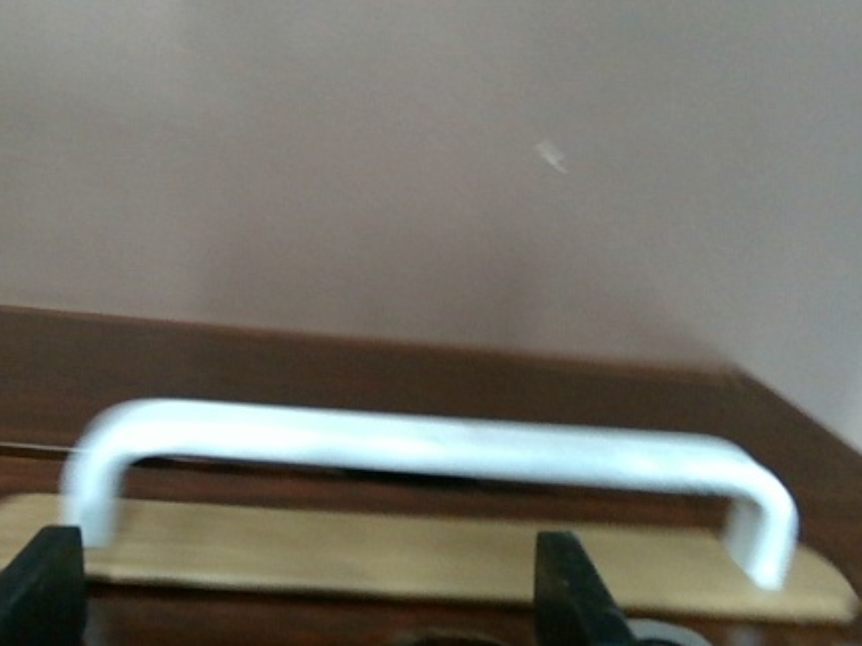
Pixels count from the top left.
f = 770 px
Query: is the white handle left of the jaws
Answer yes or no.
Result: yes
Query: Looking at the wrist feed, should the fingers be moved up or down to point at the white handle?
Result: up
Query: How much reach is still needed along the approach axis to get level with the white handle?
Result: 0.3 inches
